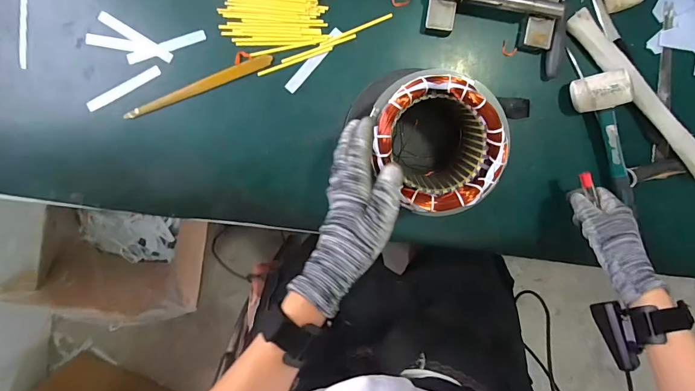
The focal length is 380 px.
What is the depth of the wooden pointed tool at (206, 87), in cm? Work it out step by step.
Opposite edges: (123, 116), (272, 57)
Real size across the line of sight ≈ 22.5 cm
Size in pixels = sqrt((272 - 123)^2 + (116 - 57)^2) = 160 px
Depth = focal length * real size / size in pixels = 380 * 22.5 / 160 = 53.4 cm
